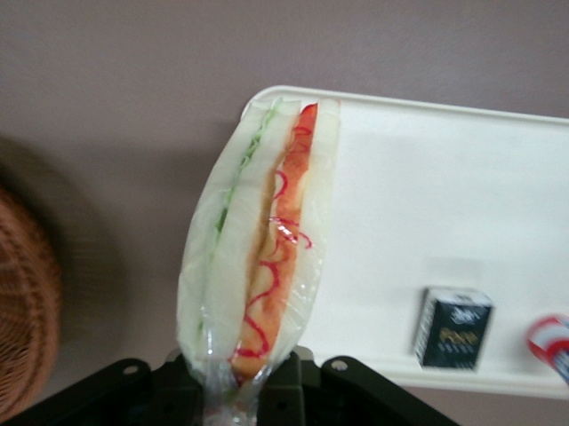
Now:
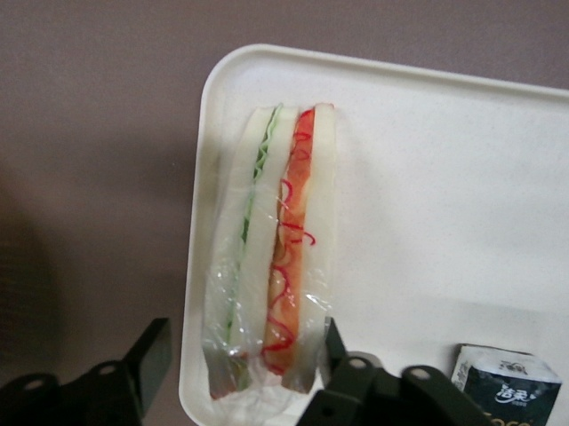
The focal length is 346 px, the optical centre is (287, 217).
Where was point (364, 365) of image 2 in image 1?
on the gripper
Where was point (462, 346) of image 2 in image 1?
[429, 288]
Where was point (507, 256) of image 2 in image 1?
[456, 222]
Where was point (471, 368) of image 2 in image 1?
[437, 302]
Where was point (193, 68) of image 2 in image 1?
[230, 102]
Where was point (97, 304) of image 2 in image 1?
[158, 281]
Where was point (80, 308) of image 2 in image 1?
[145, 285]
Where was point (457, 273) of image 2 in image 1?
[423, 237]
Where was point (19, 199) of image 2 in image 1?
[96, 204]
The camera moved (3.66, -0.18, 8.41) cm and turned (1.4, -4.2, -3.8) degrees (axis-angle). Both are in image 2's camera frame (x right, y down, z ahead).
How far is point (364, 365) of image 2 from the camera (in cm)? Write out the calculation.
Match in image 1: it moves with the camera, so can't triangulate
Estimated depth ≈ 11.2 cm
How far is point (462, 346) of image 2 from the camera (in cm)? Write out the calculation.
Match in image 1: (429, 288)
Lens distortion: small
Corrected for the turn = (429, 288) rotated by (-1.4, 4.2, 3.8) degrees = (455, 310)
Shift in y = 310 − 346 = -36 px
Pixels from centre = 310 − 217 = 93 px
Depth = (focal length × move down − pixels from centre × move ahead) / shift = (346 × (-0.18) − 93 × 8.41) / (-36) = (-62.28 − 782.13) / (-36) = -844.41 / (-36) = 23.5 cm
